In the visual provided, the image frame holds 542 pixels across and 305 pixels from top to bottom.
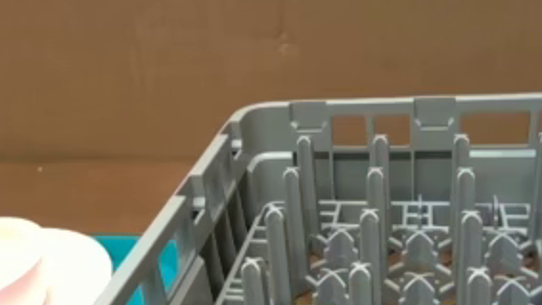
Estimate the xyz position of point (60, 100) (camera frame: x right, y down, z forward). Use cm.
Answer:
(-23.5, -5.7, 68.4)

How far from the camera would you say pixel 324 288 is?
15.47 inches

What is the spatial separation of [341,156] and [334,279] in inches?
4.97

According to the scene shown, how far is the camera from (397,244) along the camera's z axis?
44.8 centimetres

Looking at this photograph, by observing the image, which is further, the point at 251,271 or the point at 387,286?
the point at 387,286

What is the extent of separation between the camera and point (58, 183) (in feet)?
2.137

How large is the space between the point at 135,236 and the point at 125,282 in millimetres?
208

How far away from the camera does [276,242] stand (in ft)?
1.143

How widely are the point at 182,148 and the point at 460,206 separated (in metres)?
0.329

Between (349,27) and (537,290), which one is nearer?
(537,290)

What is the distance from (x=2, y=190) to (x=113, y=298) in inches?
17.24

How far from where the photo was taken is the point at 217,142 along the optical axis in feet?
1.403

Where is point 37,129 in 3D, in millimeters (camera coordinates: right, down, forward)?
(-271, -26, 707)

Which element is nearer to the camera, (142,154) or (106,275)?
(106,275)

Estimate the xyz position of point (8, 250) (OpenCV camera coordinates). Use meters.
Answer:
(-0.177, 0.066, 0.406)

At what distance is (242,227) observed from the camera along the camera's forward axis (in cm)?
46.0

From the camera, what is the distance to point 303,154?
480 mm

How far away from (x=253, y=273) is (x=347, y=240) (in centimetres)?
14.6

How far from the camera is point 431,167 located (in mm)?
480

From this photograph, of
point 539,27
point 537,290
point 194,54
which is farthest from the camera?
point 194,54

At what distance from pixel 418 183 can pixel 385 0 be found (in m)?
0.173

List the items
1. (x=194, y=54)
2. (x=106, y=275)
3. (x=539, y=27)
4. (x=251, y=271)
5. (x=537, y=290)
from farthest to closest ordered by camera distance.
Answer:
(x=194, y=54) > (x=539, y=27) > (x=106, y=275) > (x=537, y=290) > (x=251, y=271)

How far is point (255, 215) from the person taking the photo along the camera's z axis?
0.485 meters
